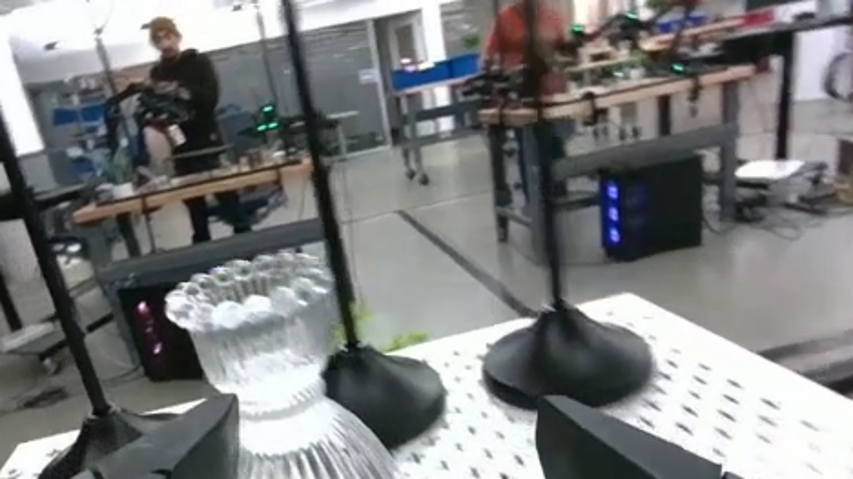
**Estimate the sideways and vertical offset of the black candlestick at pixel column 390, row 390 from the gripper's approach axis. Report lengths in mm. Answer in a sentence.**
The in-plane displacement from the gripper axis to the black candlestick at pixel column 390, row 390 amounts to 5 millimeters to the right and 53 millimeters down.

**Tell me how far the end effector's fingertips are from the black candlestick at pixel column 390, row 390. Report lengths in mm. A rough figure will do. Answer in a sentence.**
Distance from the claw tips to the black candlestick at pixel column 390, row 390 is estimated at 133 millimeters.

